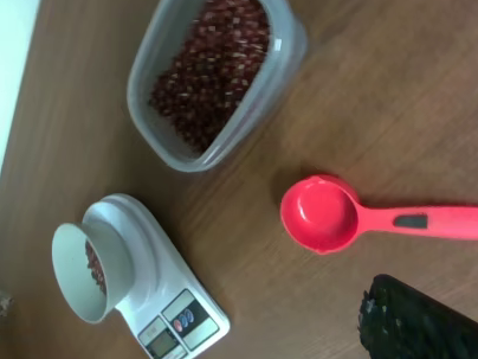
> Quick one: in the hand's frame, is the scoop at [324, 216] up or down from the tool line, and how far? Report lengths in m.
The gripper's vertical error to the scoop at [324, 216], expressed in its own frame, is 0.105 meters down.
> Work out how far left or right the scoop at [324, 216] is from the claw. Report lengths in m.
The arm's lateral step to align the jaws with the scoop at [324, 216] is 0.112 meters to the right.
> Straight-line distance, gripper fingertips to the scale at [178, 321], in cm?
The gap between the jaw tips and the scale at [178, 321] is about 38.4 centimeters.
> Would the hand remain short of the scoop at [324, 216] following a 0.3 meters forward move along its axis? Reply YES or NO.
NO
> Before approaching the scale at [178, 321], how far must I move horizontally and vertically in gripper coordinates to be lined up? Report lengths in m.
The alignment correction needed for the scale at [178, 321] in the tool frame is 0.008 meters to the left and 0.293 meters down.
